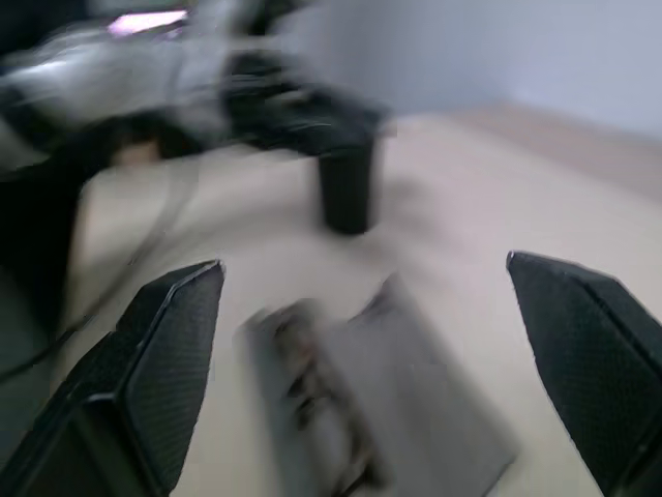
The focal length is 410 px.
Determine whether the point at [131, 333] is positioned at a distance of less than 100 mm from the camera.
yes
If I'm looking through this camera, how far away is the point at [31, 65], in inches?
Roughly 10.4 in.
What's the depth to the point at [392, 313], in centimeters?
Approximately 30.5 cm.
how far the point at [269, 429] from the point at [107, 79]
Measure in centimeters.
Approximately 24.8 cm.
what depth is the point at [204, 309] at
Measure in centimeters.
8.8 cm from the camera.
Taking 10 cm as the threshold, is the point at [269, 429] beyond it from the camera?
yes
